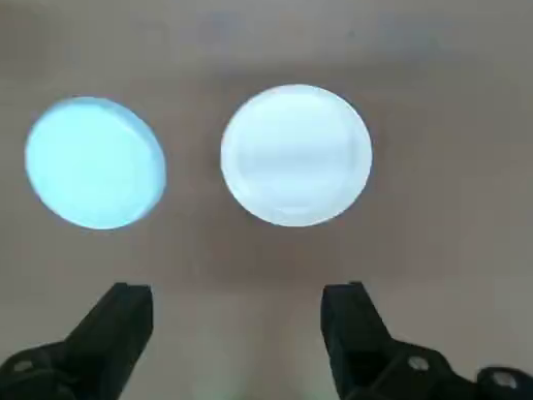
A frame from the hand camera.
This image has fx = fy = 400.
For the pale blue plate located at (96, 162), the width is 17.8 cm.
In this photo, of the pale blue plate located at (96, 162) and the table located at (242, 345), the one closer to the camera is the pale blue plate.
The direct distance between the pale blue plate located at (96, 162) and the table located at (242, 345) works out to 35.7 cm.
